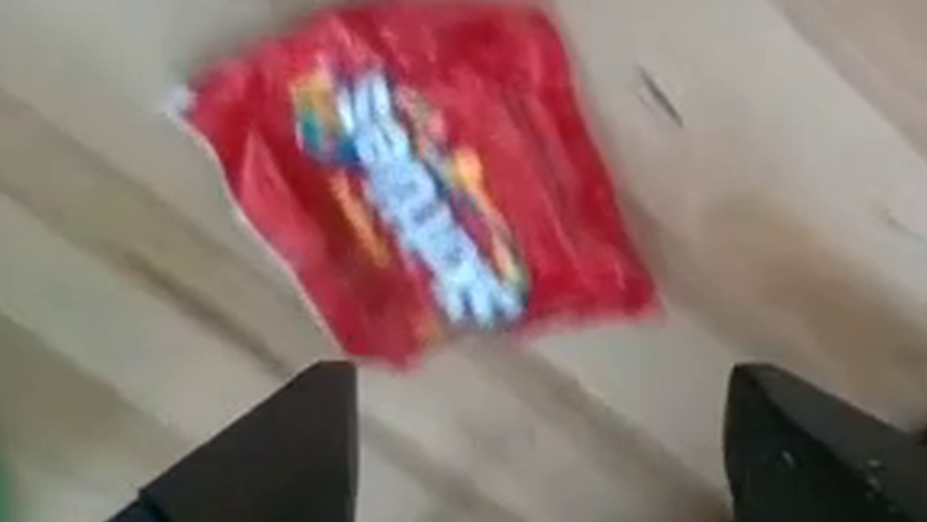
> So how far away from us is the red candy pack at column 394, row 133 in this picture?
20 centimetres
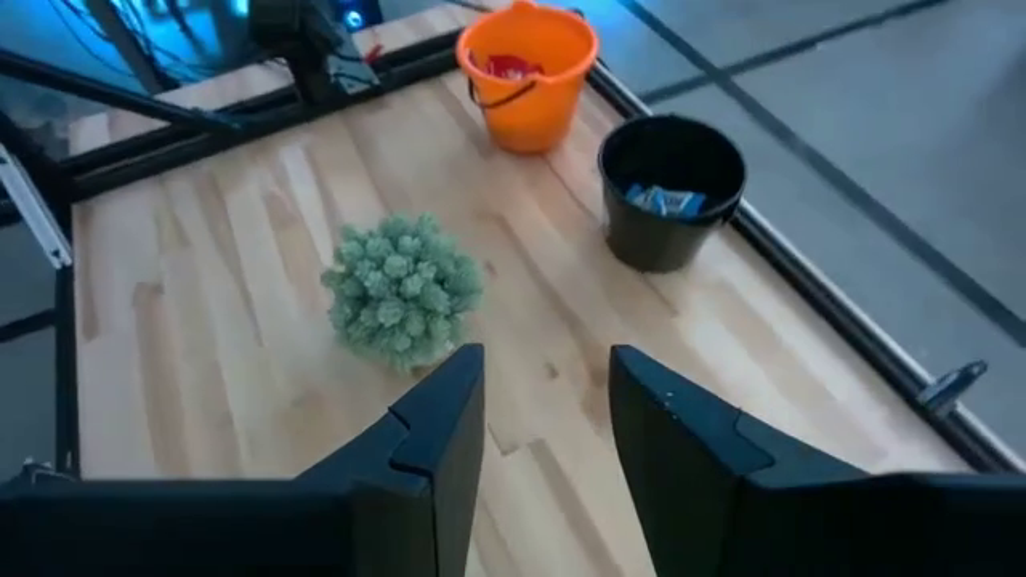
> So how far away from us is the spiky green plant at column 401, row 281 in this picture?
43 centimetres
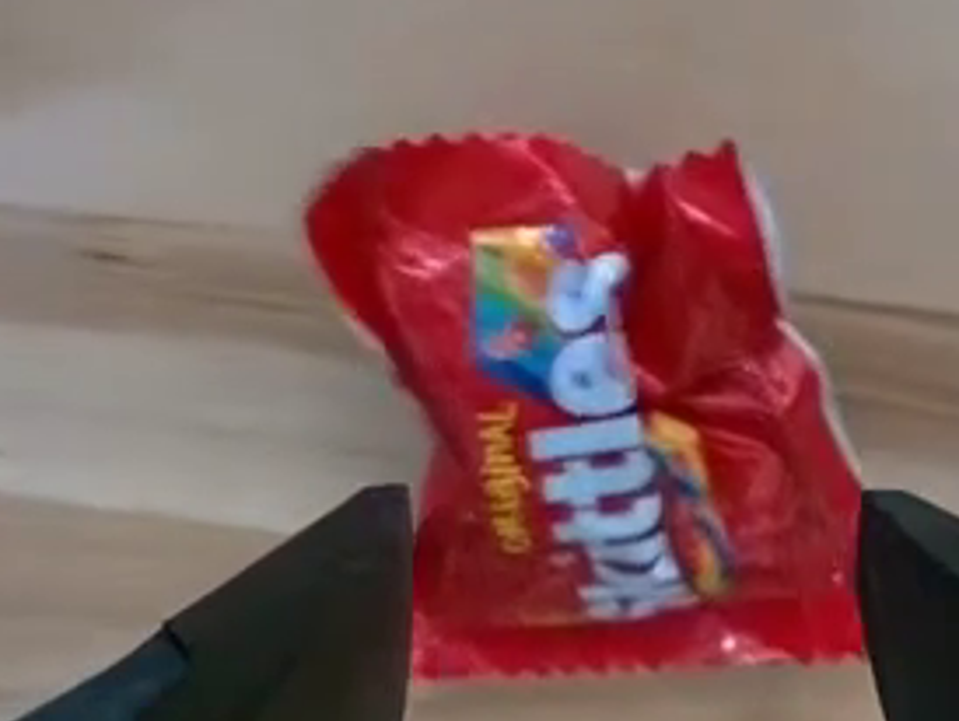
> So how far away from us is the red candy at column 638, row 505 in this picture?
13 centimetres
